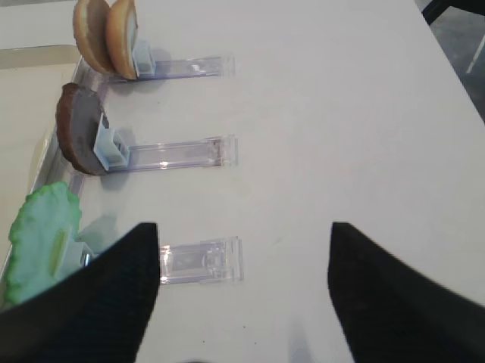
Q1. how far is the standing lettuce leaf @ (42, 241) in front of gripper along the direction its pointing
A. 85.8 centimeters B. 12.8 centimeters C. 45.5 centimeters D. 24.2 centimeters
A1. B. 12.8 centimeters

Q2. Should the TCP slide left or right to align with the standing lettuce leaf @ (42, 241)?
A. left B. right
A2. A. left

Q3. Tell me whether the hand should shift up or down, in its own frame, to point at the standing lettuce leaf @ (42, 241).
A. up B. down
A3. B. down

